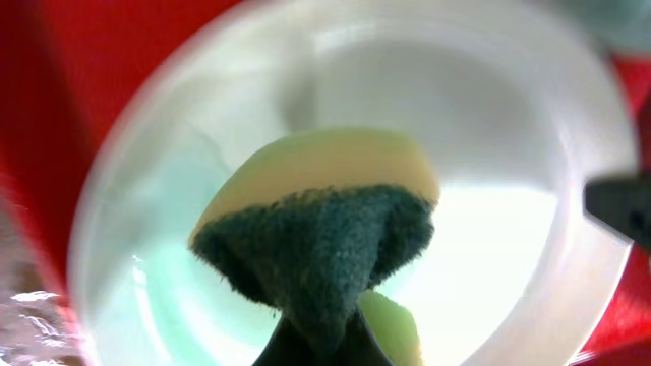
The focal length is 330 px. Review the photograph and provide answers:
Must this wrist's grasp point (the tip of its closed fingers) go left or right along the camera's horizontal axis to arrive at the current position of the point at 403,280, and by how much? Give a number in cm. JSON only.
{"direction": "right", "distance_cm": 3.2}

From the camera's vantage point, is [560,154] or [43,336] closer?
[43,336]

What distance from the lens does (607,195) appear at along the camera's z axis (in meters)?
0.12

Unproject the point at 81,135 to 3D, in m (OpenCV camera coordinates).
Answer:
(-0.072, -0.014, 0.096)

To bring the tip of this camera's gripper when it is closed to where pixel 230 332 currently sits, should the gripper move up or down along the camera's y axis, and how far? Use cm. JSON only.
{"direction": "down", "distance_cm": 2.3}

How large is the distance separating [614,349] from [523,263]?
0.10m

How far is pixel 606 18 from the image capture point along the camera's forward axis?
12.1cm

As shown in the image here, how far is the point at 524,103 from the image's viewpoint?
124 millimetres

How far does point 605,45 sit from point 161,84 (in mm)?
158

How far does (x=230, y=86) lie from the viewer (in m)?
0.10

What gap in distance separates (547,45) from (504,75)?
0.02 m

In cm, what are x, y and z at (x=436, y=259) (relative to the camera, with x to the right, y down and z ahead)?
(4.6, 3.2, 13.7)

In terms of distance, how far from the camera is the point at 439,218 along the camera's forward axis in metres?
0.13

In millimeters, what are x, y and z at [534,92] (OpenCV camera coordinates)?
(78, -35, 124)

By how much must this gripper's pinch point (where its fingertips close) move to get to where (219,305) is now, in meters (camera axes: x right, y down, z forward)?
(-0.039, 0.011, 0.025)

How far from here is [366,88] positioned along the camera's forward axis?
0.364 ft

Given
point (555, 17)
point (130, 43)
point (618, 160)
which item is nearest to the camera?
point (130, 43)

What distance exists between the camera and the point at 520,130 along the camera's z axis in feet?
0.42

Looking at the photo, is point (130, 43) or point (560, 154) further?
point (560, 154)

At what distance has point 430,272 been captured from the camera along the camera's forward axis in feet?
0.46

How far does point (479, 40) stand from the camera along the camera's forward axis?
113mm

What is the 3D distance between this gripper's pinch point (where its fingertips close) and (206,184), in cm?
5.2

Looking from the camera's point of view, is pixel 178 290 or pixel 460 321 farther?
pixel 460 321

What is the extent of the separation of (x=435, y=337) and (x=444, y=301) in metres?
0.02

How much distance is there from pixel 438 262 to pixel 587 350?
118mm

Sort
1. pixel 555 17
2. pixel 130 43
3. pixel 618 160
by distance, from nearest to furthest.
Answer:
pixel 130 43, pixel 555 17, pixel 618 160

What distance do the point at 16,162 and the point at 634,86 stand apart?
219 millimetres
